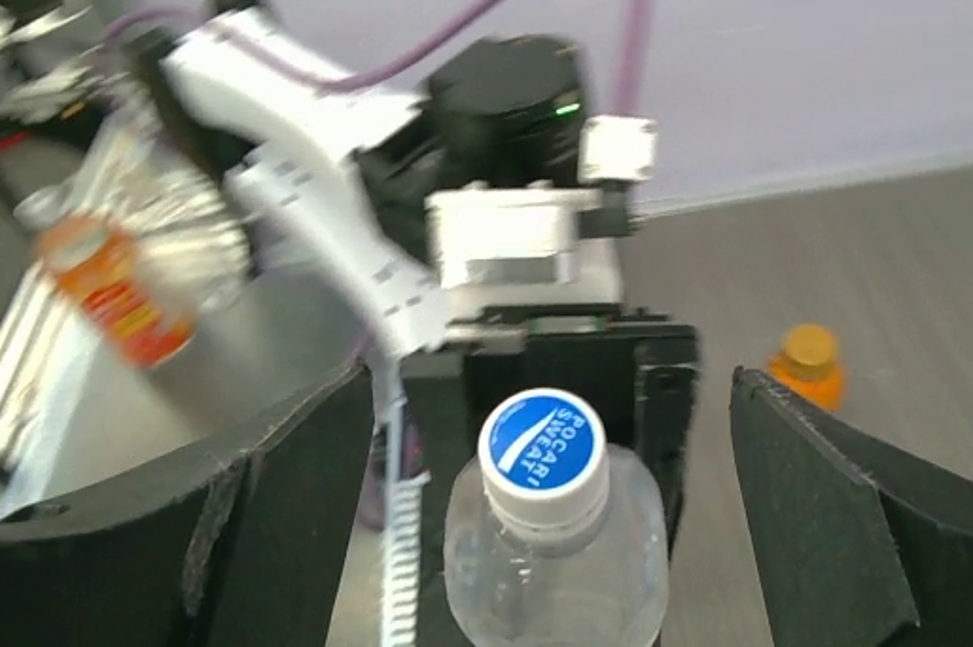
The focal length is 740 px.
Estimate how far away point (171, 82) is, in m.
0.46
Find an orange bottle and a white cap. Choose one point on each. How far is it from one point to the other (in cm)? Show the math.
Orange bottle: at (805, 366), depth ≈ 55.5 cm
White cap: at (544, 460), depth ≈ 16.5 cm
Difference across the image ≈ 18.8 cm
Depth difference = 55.5 − 16.5 = 39.0 cm
Total distance = √(difference across the image² + depth difference²) = √(18.8² + 39.0²) = 43.3 cm
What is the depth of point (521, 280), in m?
0.21
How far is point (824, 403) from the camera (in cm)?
58.2
